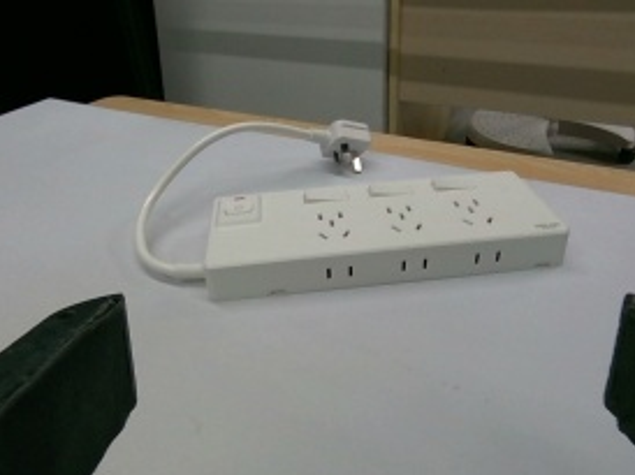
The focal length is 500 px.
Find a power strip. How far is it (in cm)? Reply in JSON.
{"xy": [383, 232], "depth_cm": 30.1}
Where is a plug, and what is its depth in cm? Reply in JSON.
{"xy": [346, 140], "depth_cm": 41.1}
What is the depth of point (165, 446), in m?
0.214
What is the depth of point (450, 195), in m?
0.333
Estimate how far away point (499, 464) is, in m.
0.199
